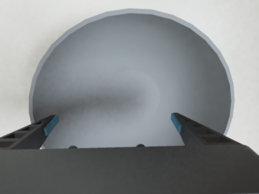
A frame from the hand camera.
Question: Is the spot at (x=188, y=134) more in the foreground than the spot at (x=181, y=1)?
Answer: Yes

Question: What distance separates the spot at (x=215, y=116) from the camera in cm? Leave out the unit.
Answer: 15

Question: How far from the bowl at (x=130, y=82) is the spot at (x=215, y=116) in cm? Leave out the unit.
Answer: 10

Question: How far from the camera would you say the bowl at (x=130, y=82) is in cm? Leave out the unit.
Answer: 18

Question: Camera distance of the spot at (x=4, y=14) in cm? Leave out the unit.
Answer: 16

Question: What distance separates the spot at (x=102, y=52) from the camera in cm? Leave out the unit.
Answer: 15

